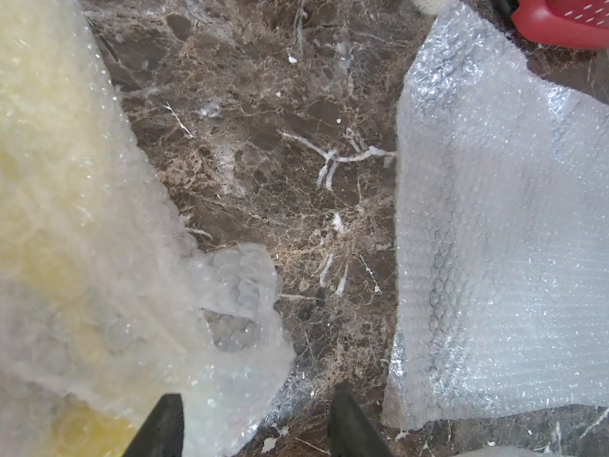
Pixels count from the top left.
(1) Camera-to-surface at (x=383, y=188) range?
Solution: ~291 mm
(2) Kindly provide the distance between the surface at (x=391, y=309) and the surface at (x=507, y=258).
Solution: ~147 mm
(3) Please identify which of the surface at (x=531, y=67) and the surface at (x=507, y=258) is nearest the camera.
Solution: the surface at (x=507, y=258)
(4) distance camera the surface at (x=306, y=210)
Solution: ~249 mm
